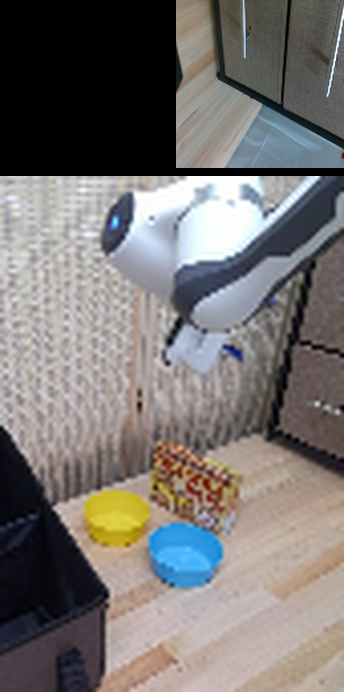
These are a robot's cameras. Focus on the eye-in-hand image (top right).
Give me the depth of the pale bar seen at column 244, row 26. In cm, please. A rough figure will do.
41 cm

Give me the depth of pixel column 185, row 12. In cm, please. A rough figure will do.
42 cm

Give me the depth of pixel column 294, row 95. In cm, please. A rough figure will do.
41 cm

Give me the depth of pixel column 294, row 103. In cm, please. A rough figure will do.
42 cm

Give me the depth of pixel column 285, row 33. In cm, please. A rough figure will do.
37 cm

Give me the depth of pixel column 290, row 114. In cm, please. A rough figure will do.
44 cm

